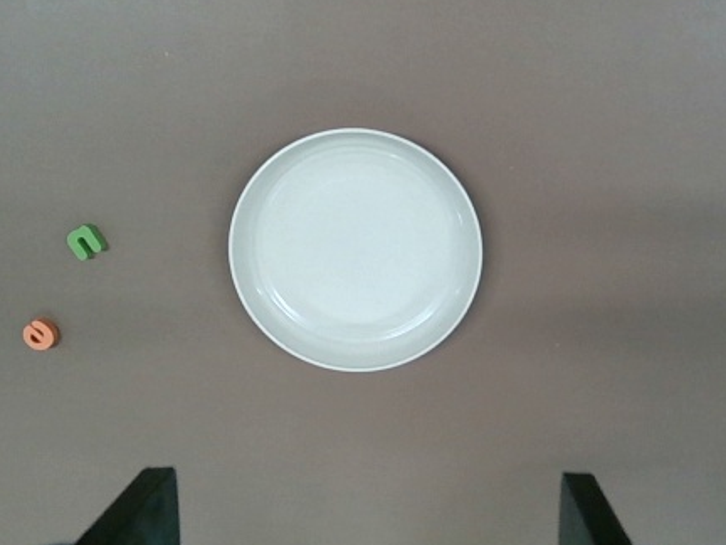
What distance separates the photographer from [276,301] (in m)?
0.547

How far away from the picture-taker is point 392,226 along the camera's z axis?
523mm

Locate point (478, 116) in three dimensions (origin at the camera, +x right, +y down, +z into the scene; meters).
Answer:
(0.089, -0.121, 0.495)

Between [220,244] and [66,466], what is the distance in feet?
0.876

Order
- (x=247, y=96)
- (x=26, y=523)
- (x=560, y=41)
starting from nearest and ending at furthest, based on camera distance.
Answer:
(x=560, y=41), (x=247, y=96), (x=26, y=523)

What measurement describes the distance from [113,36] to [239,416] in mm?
330

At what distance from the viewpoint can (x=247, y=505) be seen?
2.049 ft

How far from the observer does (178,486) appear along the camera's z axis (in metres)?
0.624

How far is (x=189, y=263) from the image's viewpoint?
1.813 ft

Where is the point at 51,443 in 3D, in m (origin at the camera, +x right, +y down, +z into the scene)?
(-0.282, 0.154, 0.618)

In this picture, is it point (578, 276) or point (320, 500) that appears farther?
point (320, 500)

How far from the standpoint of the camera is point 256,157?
51.9cm

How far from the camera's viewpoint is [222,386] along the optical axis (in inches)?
23.09

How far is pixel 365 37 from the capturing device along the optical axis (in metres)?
0.484

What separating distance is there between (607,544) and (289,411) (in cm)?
49.2

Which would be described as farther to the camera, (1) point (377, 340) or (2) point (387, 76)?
(1) point (377, 340)

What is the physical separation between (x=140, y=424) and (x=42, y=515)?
14.3cm

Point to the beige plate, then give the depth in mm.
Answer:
(353, 251), 533 mm
